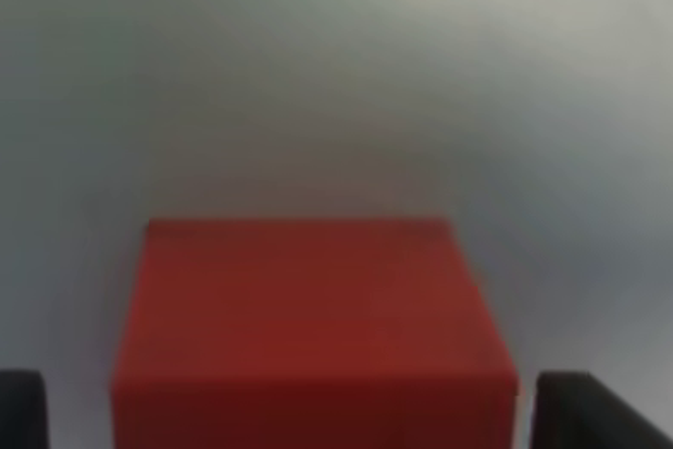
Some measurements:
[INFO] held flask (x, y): not in frame
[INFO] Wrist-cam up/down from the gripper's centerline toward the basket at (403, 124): no basket in this image
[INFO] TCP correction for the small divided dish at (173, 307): not found
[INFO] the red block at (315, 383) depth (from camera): 102 mm
